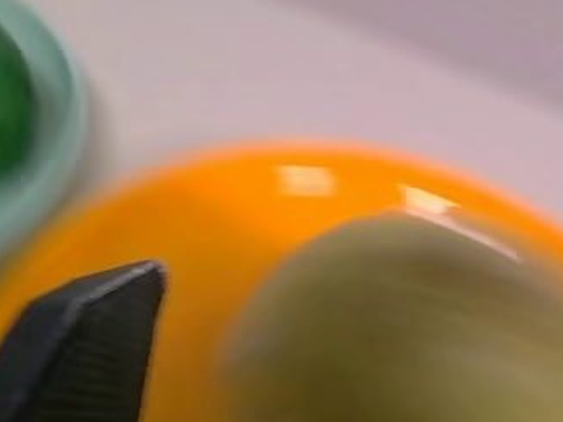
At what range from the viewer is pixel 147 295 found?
9.5cm

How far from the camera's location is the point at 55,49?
239 millimetres

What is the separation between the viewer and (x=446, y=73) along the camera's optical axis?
34.0cm

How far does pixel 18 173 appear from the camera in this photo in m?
0.21

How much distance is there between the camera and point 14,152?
0.21 meters

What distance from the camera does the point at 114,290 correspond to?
0.08 metres

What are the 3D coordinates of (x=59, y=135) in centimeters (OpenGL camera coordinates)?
(-6.7, 2.3, -21.4)

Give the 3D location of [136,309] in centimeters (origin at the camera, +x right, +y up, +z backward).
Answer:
(-1.9, -1.3, -9.0)

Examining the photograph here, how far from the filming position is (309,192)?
22.4 centimetres

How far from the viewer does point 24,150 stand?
0.21 metres

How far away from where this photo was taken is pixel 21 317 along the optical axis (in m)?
0.07

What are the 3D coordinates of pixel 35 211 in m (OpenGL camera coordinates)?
(-0.068, 0.000, -0.196)
